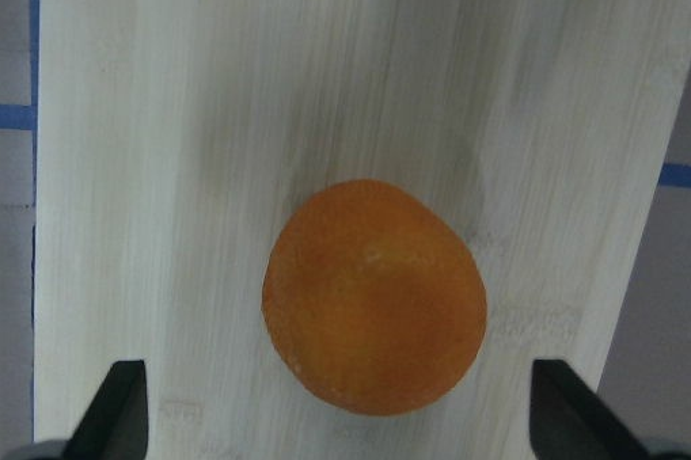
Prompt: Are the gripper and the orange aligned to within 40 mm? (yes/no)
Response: Yes.

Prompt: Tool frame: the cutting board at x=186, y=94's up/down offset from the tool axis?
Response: 69 mm up.

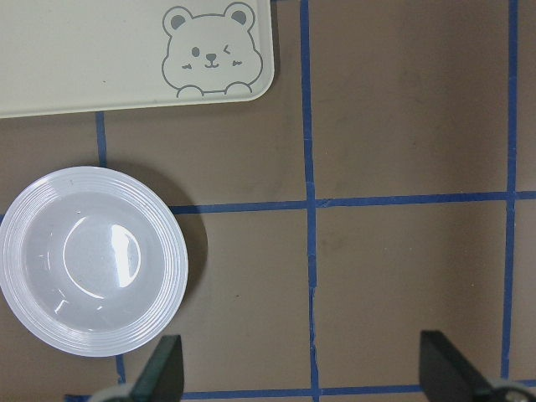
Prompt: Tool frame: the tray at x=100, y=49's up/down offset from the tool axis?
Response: 198 mm up.

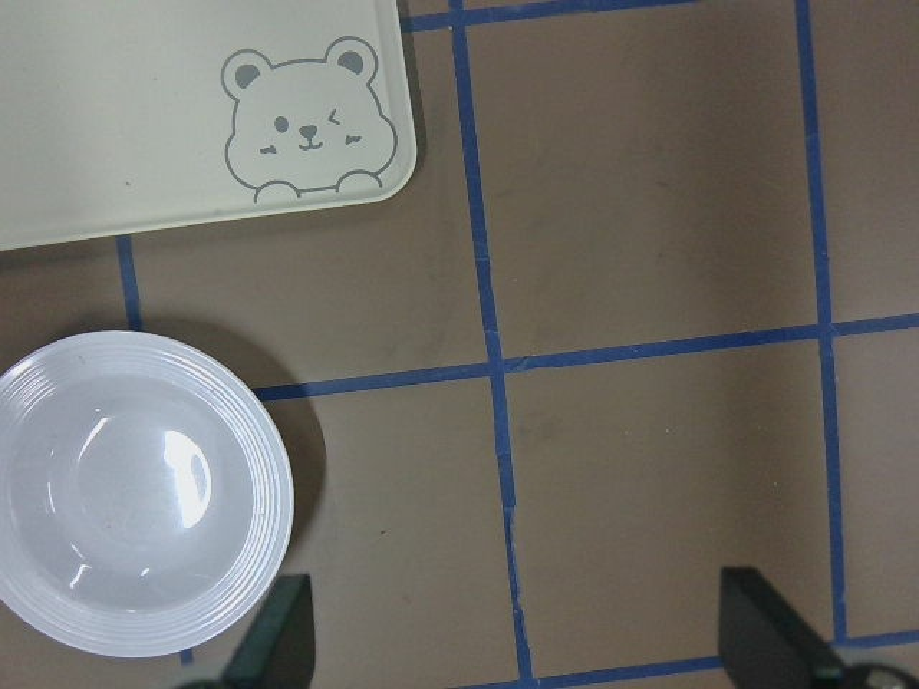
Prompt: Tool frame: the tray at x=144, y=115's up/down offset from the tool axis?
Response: 178 mm up.

